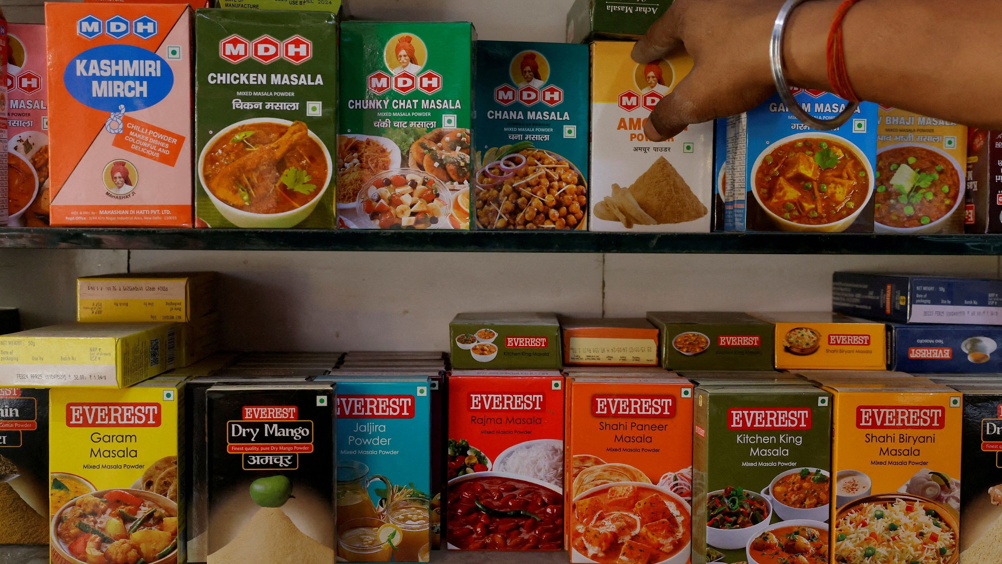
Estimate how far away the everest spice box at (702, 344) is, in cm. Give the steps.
Edges: (658, 341), (774, 341)
True span ≈ 8.4 cm
Span in the image = 774 − 658 = 116 px
Focal length ≈ 850 px
Depth = focal length × true span / span in the image = 850 × 8.4 / 116 = 61.6 cm
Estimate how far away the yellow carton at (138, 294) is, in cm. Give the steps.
Edges: (77, 297), (215, 297)
True span ≈ 9.8 cm
Span in the image = 215 − 77 = 138 px
Depth = focal length × true span / span in the image = 850 × 9.8 / 138 = 60.4 cm
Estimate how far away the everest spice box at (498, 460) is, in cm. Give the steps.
Edges: (504, 370), (504, 550)
True span ≈ 12.4 cm
Span in the image = 550 − 370 = 180 px
Depth = focal length × true span / span in the image = 850 × 12.4 / 180 = 58.6 cm
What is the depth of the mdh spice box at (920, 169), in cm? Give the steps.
Edges: (920, 114), (920, 233)
True span ≈ 8.3 cm
Span in the image = 233 − 114 = 119 px
Depth = focal length × true span / span in the image = 850 × 8.3 / 119 = 59.3 cm
